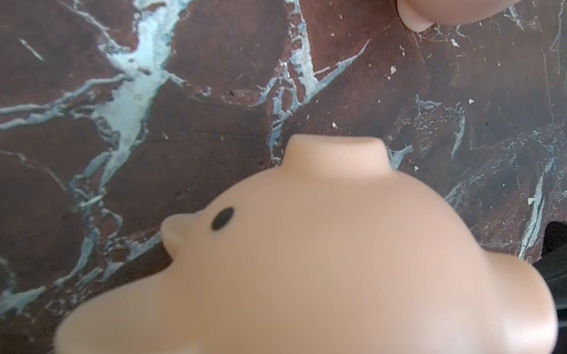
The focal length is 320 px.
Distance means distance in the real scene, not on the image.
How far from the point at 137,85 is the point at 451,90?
0.630 ft

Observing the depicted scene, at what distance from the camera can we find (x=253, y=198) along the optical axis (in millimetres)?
79

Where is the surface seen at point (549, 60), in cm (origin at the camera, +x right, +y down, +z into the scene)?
(24.6, -10.1, 26.9)

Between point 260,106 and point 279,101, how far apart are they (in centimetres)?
1.1

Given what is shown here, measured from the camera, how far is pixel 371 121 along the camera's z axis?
18.7 centimetres

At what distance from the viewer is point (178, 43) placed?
151 millimetres

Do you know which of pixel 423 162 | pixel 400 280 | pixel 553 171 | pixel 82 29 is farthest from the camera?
pixel 553 171

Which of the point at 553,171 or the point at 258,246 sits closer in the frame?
the point at 258,246

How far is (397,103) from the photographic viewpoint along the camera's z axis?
0.195 metres

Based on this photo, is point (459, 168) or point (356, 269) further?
point (459, 168)

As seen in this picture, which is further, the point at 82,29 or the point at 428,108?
the point at 428,108

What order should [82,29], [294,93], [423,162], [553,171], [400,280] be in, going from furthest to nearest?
1. [553,171]
2. [423,162]
3. [294,93]
4. [82,29]
5. [400,280]

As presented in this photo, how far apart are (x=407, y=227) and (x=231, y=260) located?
0.128 ft

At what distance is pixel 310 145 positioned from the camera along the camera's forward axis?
82 mm

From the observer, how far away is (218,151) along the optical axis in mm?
153

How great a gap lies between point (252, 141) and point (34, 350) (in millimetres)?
108

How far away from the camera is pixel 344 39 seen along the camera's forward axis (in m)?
0.184

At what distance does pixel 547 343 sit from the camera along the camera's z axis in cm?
6.7

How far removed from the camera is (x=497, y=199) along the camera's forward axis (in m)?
0.226

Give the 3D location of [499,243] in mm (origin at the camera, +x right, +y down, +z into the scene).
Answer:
(167, 48, 224)

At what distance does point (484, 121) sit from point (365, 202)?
0.210m

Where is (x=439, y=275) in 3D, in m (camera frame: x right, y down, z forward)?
(0.034, 0.020, 0.064)

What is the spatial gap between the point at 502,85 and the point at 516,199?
0.087 m
